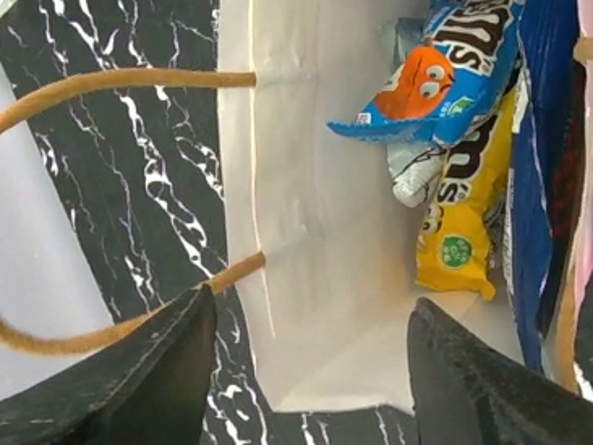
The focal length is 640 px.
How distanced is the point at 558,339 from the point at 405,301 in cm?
11.3

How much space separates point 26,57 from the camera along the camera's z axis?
53.7 cm

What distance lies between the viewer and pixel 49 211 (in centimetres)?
55.7

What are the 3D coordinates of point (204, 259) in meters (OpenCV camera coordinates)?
(-0.068, 0.028, 0.479)

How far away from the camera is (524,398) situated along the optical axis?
8.2 centimetres

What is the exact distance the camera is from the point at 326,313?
240mm

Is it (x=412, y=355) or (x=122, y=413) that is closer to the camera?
(x=122, y=413)

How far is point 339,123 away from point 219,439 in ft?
1.170

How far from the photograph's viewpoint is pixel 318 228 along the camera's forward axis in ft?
0.785

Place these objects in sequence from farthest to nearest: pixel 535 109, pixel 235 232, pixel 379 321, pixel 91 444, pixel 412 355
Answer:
1. pixel 379 321
2. pixel 235 232
3. pixel 535 109
4. pixel 412 355
5. pixel 91 444

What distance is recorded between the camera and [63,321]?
547mm

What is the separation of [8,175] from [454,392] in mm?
537

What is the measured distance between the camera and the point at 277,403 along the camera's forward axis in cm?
19.7

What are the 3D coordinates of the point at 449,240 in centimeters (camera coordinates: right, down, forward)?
(6.3, 0.7, 25.8)

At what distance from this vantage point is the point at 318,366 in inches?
8.54

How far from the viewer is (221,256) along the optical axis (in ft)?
1.541

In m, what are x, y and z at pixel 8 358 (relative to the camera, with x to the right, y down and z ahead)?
(-0.225, 0.107, 0.501)

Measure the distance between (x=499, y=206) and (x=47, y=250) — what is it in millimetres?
422

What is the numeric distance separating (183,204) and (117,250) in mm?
88

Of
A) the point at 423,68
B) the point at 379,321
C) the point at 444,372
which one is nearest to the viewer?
the point at 444,372

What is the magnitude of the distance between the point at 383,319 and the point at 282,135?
0.092 meters

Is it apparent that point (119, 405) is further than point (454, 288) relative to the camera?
No
